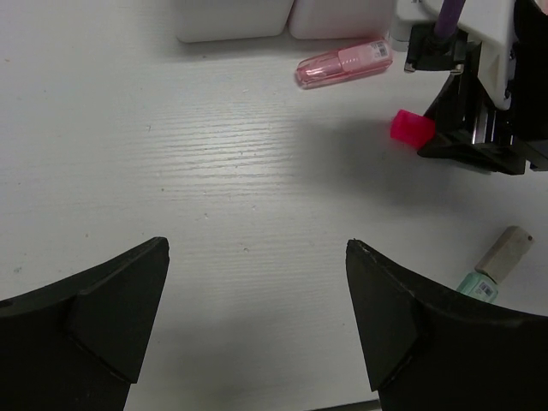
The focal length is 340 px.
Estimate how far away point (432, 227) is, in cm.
29.3
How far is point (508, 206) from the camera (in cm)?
30.4
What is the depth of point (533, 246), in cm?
30.6
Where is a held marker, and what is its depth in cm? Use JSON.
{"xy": [412, 127], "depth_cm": 28.1}
